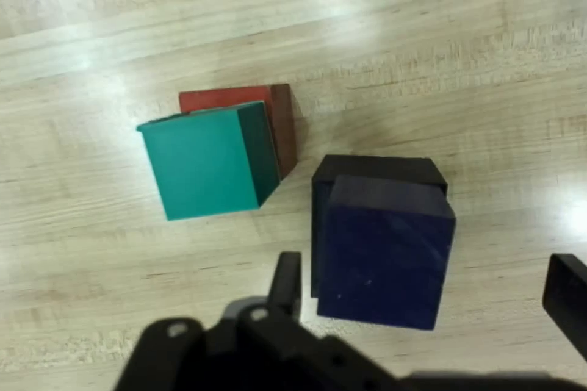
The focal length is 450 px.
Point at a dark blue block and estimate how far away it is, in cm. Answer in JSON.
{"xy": [385, 269], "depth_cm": 17.3}
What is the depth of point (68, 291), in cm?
33.3
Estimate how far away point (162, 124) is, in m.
0.187
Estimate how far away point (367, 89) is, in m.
0.268
